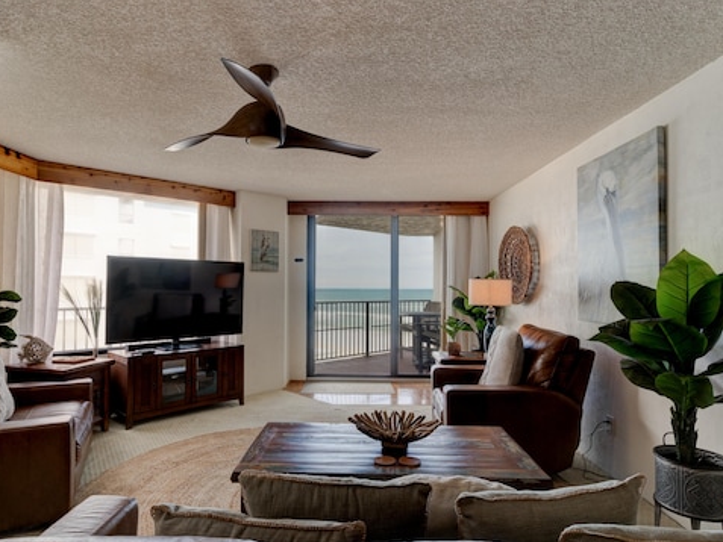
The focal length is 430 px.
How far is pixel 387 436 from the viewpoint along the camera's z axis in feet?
6.49

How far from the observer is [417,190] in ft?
16.4

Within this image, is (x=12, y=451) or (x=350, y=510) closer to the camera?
(x=350, y=510)

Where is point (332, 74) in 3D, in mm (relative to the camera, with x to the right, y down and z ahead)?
(-153, -1011, 2261)

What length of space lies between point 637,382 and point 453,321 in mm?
3076

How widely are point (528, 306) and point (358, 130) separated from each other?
8.39 ft

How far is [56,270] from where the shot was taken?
3933 millimetres

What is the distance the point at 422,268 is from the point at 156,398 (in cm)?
365

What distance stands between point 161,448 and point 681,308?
3.49 metres

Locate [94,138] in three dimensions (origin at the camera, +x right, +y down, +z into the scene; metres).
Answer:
(-2.02, -1.00, 3.22)

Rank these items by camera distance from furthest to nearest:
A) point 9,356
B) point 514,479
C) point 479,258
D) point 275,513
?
point 479,258, point 9,356, point 514,479, point 275,513

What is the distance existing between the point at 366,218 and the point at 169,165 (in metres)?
2.79

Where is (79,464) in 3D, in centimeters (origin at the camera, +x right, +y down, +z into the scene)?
(-167, 115, 247)

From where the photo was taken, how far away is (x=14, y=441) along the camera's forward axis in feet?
6.85

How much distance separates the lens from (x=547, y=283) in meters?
3.95

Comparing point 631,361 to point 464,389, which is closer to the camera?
point 631,361

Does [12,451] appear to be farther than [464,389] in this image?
No

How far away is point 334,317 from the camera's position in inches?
265

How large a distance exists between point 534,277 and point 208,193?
3592mm

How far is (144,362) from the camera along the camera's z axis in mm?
3904

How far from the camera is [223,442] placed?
137 inches

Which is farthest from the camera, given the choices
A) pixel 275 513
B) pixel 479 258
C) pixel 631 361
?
pixel 479 258

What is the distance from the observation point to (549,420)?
2.88 meters
